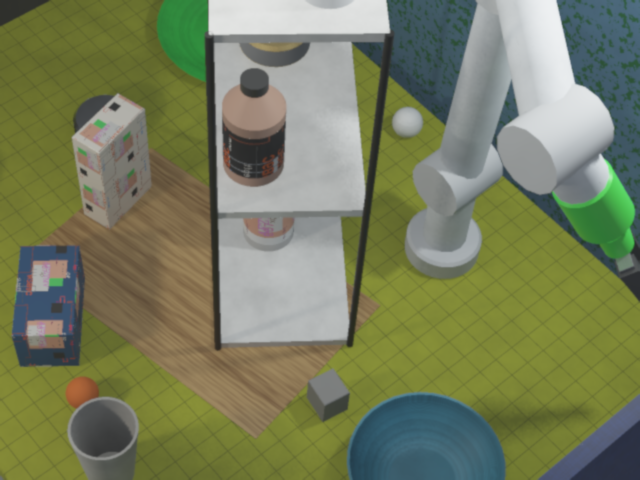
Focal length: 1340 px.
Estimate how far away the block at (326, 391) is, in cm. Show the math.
True size ≈ 5.3 cm
Opposite edges: (319, 376), (337, 414)
Apparent size = sqrt((337 - 319)^2 + (414 - 376)^2) = 42 px
Depth = focal length * true size / apparent size = 1340 * 5.3 / 42 = 169.1 cm
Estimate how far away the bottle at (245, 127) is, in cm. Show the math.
True size ≈ 6.6 cm
Opposite edges: (222, 127), (285, 127)
Apparent size = 285 - 222 = 63 px
Depth = focal length * true size / apparent size = 1340 * 6.6 / 63 = 140.4 cm
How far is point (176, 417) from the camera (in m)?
1.621
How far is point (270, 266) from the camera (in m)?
1.739
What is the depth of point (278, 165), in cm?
146.0
